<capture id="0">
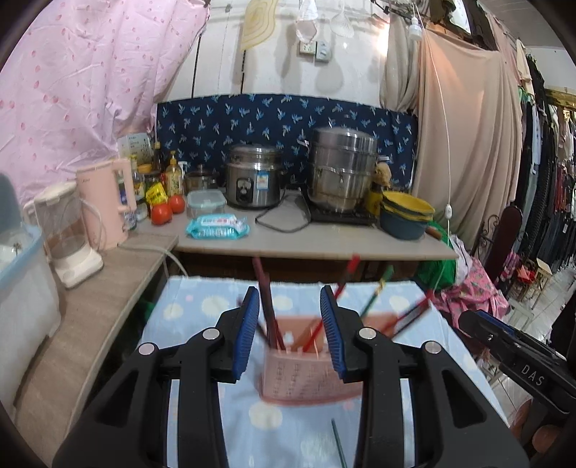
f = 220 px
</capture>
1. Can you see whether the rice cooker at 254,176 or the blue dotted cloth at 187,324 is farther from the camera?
The rice cooker.
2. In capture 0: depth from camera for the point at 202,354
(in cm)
6.4 centimeters.
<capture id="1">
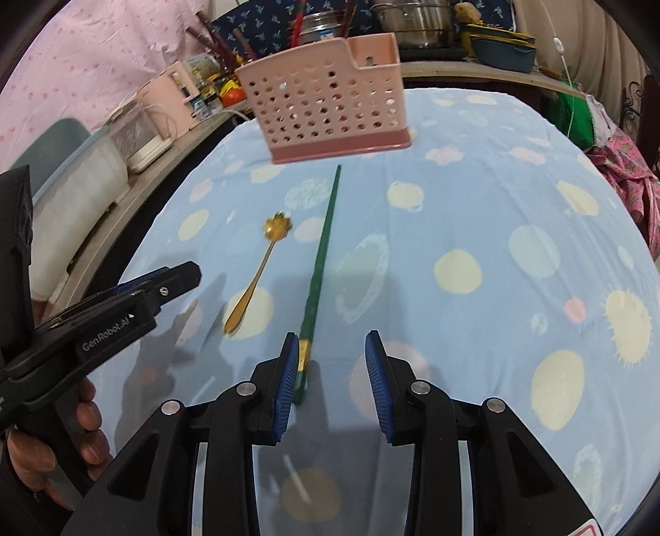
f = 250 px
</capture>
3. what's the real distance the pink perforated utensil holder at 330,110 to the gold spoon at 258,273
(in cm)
19.8 centimeters.
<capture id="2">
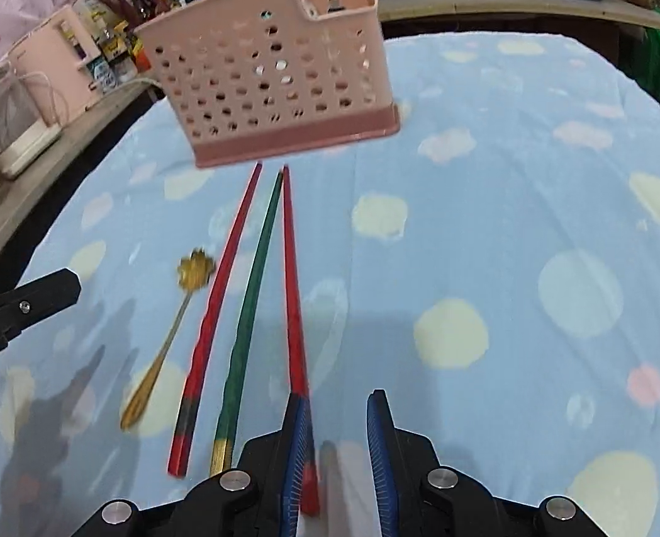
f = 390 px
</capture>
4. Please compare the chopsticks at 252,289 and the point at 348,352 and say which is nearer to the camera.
The point at 348,352.
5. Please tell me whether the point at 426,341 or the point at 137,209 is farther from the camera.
The point at 137,209.
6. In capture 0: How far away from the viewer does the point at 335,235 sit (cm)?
77.6 centimeters.
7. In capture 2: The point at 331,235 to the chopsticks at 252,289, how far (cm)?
5.5 centimeters.
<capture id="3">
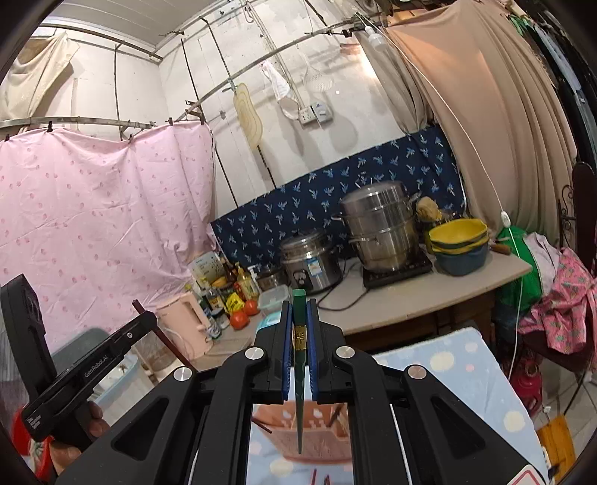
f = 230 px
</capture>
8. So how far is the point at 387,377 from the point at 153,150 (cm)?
137.2 centimeters.
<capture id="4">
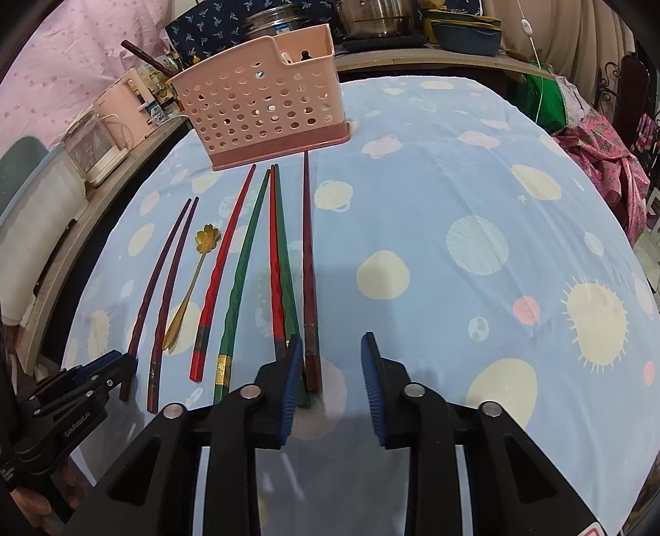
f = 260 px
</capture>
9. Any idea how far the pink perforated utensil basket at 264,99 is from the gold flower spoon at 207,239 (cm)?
16.0 centimeters.
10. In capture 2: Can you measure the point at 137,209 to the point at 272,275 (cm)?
18.7 centimeters.
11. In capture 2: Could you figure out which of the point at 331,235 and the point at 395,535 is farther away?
The point at 331,235.
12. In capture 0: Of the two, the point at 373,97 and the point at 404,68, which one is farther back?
The point at 373,97.
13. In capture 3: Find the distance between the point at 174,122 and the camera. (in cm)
106.8 centimeters.
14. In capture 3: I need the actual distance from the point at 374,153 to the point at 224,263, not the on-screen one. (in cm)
99.0 centimeters.
